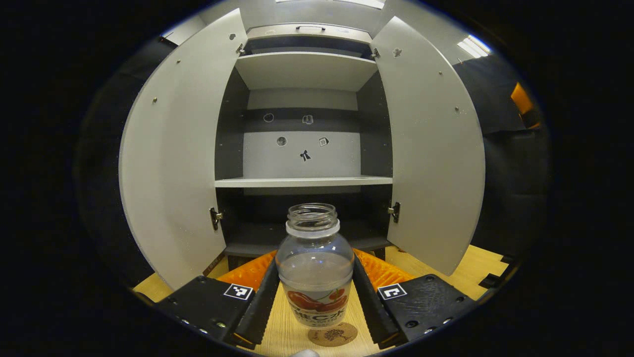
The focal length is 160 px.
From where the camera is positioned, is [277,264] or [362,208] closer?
[277,264]

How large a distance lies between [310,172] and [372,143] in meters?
0.267

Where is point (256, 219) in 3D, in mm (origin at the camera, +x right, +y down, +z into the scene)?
(-232, 171, 570)

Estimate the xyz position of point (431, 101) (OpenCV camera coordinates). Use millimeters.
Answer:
(226, -176, 208)

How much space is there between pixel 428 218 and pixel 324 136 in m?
0.499

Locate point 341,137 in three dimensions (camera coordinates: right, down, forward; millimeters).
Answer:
(103, -203, 621)

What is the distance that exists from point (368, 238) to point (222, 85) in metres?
0.611

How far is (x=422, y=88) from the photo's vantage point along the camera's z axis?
0.220 meters

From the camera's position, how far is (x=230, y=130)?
16.32 inches

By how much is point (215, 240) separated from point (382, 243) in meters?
0.415

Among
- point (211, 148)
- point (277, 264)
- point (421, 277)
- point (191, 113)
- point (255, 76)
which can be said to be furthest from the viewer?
point (255, 76)

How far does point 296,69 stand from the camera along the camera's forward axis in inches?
16.47

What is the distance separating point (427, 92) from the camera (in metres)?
0.211

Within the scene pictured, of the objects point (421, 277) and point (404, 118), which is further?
point (404, 118)

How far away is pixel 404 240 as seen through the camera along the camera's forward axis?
1.024 feet

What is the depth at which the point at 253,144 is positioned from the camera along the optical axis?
1.876 ft

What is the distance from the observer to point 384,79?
35.5 centimetres

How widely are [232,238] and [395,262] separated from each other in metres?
0.528

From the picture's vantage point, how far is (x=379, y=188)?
465mm

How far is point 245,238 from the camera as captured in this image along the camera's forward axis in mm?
398

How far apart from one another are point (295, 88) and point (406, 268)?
2.874 ft

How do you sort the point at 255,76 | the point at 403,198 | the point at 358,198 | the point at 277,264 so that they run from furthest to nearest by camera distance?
the point at 358,198 > the point at 255,76 > the point at 403,198 > the point at 277,264

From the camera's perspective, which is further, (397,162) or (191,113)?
(397,162)
